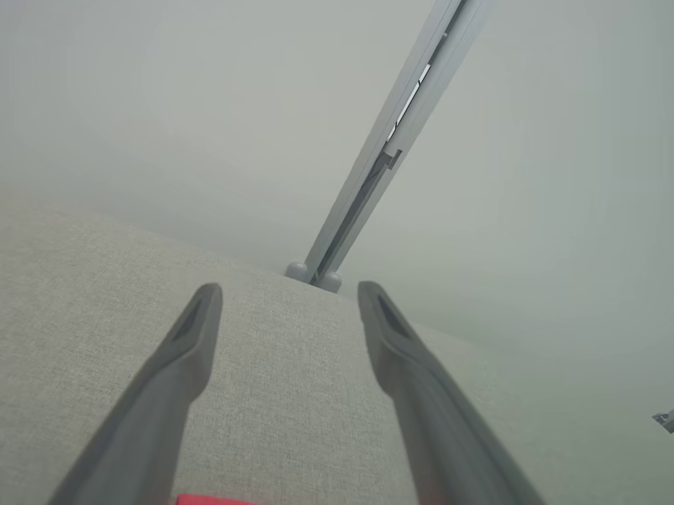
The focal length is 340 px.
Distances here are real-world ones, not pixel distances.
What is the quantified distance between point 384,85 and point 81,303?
503 millimetres

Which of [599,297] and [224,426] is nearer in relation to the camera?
[224,426]

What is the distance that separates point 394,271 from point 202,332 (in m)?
0.650

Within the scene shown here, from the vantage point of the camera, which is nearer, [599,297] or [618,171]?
[618,171]

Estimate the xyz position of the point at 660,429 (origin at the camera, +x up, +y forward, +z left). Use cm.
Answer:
(-26.9, 53.5, -49.0)

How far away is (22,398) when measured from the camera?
15.2 cm

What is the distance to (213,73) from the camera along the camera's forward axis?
511 millimetres

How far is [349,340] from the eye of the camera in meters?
0.331

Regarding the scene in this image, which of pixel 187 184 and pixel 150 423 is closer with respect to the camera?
pixel 150 423

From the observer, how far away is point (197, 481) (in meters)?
0.162

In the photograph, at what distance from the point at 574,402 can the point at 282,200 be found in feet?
1.708

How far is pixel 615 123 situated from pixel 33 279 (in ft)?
2.631

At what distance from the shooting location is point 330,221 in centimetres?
64.8

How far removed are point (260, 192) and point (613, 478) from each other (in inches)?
23.17

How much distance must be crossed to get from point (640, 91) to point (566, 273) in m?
0.335

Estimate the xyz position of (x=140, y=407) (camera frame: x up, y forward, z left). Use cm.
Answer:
(-3.1, 6.2, 3.9)

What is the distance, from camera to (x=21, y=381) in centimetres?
15.8

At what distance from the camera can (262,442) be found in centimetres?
19.6

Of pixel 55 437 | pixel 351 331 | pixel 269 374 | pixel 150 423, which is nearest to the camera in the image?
pixel 150 423

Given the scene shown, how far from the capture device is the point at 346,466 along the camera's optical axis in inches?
8.28

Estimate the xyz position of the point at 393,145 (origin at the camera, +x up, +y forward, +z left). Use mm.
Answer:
(180, 599, -94)

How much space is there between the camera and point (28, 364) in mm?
167

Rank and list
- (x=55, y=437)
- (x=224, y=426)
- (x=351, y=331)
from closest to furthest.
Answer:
(x=55, y=437) → (x=224, y=426) → (x=351, y=331)
